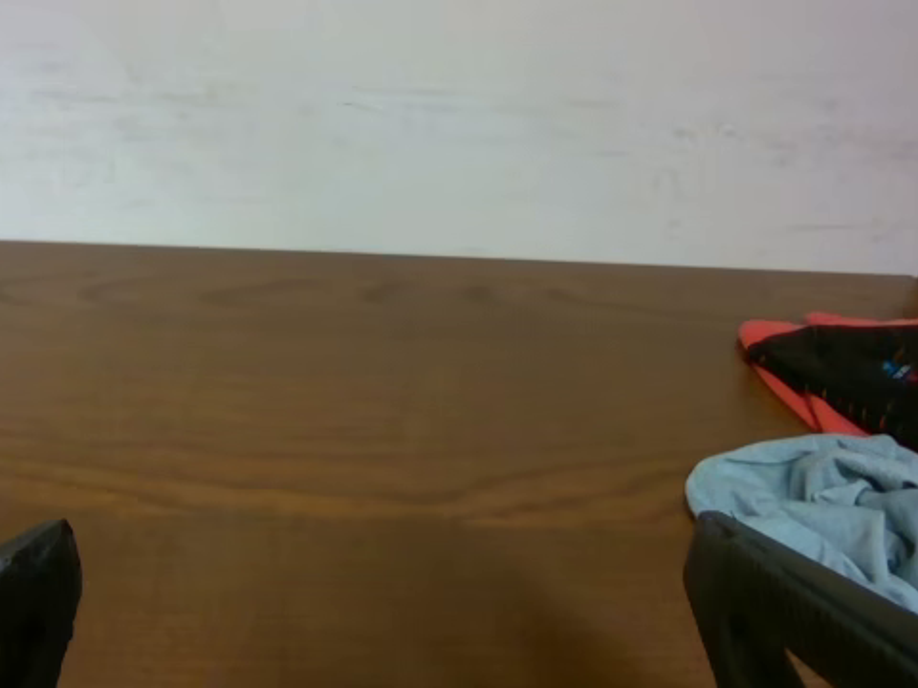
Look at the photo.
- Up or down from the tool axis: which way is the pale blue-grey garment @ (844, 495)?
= down
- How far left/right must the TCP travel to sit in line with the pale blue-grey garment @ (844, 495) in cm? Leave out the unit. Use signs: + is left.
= -22.4
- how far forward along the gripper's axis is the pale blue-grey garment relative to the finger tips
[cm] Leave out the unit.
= 16.8
